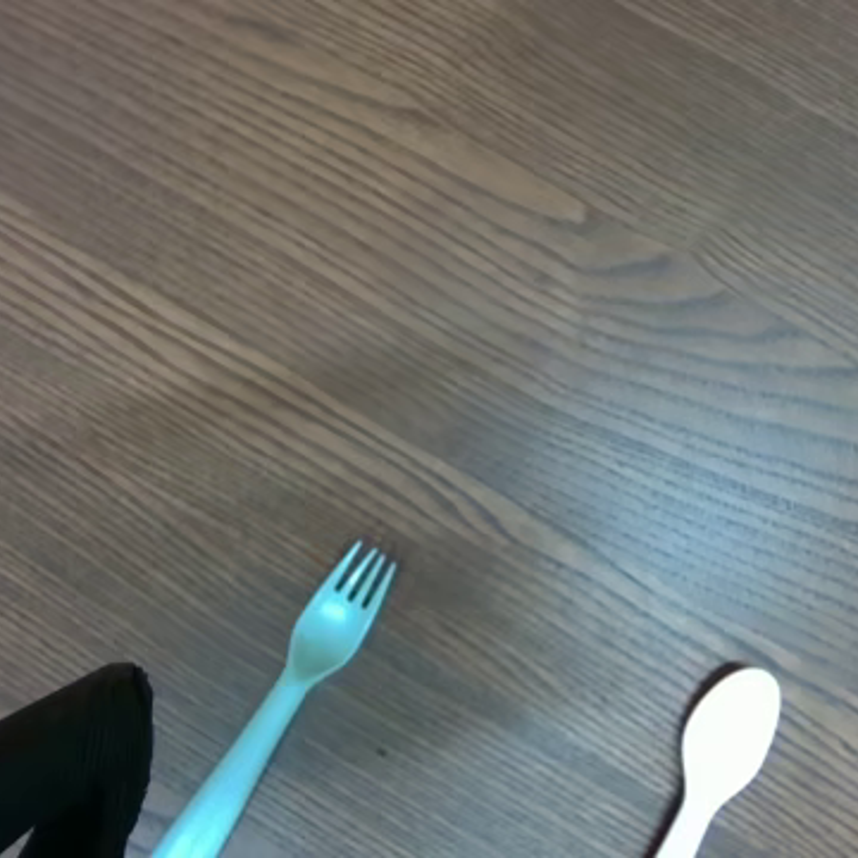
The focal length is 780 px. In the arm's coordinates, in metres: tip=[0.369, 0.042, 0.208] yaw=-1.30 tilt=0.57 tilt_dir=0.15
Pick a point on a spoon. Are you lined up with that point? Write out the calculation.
Spoon: pixel (732, 723)
Spot straight below the gripper: (491, 575)
Offset right in the image ≈ 0.096 m
Offset up in the image ≈ -0.057 m
Image right, in the arm's axes = (cos(yaw), sin(yaw)) = (cos(-1.30), sin(-1.30)) = (0.267, -0.964)
Image up, in the arm's axes = (-sin(yaw), cos(yaw)) = (0.964, 0.267)
Move = offset right × image right + offset up × image up = 0.096 × (0.267, -0.964) + (-0.057) × (0.964, 0.267) = (-0.029, -0.108) m
New position = tip + move = (0.369, 0.042) + (-0.029, -0.108) = (0.340, -0.066) m
Distance to move = √((-0.029)² + (-0.108)²) = 0.112 m
Lined up (within 0.02 m)? 0.112 ≥ 0.02, so no
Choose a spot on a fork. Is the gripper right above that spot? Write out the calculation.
Fork: pixel (339, 611)
Spot straight below the gripper: (491, 575)
Offset right in the image ≈ -0.059 m
Offset up in the image ≈ -0.014 m
Image right, in the arm's axes = (cos(yaw), sin(yaw)) = (cos(-1.30), sin(-1.30)) = (0.267, -0.964)
Image up, in the arm's axes = (-sin(yaw), cos(yaw)) = (0.964, 0.267)
Move = offset right × image right + offset up × image up = -0.059 × (0.267, -0.964) + (-0.014) × (0.964, 0.267) = (-0.029, 0.053) m
New position = tip + move = (0.369, 0.042) + (-0.029, 0.053) = (0.340, 0.095) m
Distance to move = √((-0.029)² + 0.053²) = 0.060 m
Lined up (within 0.02 m)? 0.060 ≥ 0.02, so no
